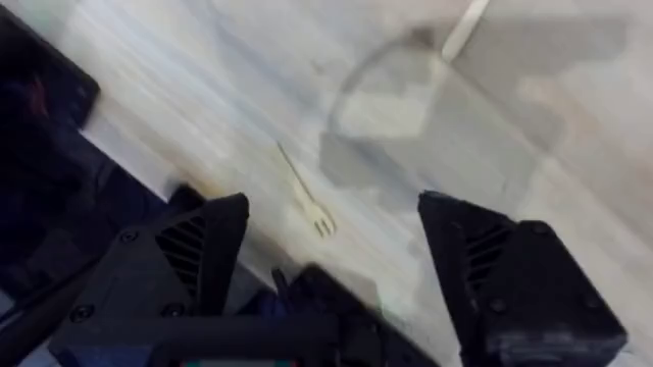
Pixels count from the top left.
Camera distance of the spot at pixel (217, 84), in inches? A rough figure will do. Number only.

15

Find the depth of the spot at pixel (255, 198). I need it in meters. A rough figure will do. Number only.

0.41

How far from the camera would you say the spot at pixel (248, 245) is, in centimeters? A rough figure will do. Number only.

44

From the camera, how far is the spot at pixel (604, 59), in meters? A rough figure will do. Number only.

0.29

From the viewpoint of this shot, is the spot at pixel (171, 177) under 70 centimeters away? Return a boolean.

True

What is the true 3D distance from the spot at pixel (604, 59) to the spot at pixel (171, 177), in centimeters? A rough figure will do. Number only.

43

